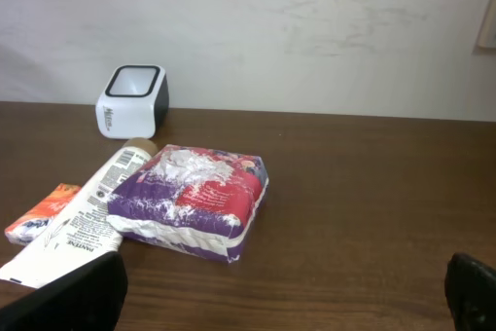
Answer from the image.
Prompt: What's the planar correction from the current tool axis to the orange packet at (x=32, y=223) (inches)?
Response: 9.6 in to the left and 4.6 in down

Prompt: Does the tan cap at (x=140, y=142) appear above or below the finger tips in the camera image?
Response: above

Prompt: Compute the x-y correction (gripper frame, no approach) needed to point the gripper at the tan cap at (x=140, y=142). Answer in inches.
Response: 7.2 in to the left and 3.3 in down

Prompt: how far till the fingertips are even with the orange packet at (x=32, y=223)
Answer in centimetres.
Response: 17.5 cm

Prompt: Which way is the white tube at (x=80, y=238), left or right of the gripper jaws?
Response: left

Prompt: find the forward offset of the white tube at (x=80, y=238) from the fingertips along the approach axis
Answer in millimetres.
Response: 147 mm

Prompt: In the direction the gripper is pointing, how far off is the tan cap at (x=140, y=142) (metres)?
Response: 0.303 m

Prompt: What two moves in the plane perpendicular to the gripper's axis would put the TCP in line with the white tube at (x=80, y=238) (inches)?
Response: 7.0 in to the left and 4.3 in down

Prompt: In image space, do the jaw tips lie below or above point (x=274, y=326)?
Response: above

